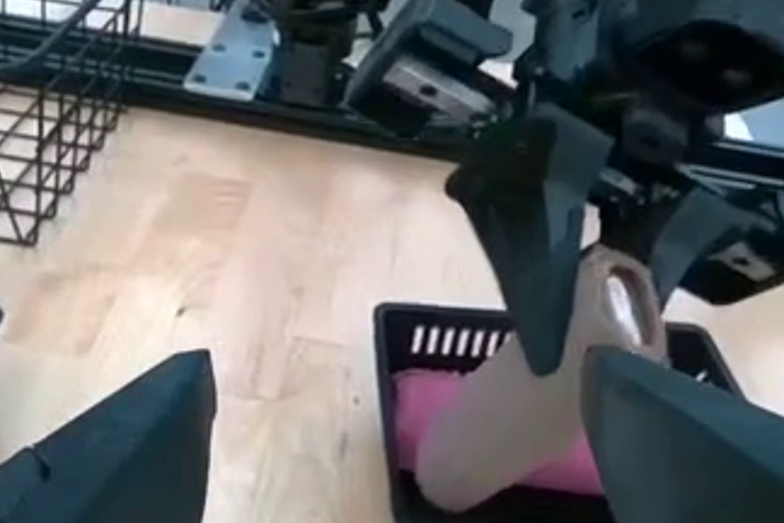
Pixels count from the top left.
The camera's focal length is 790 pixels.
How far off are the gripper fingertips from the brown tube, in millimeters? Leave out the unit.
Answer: 151
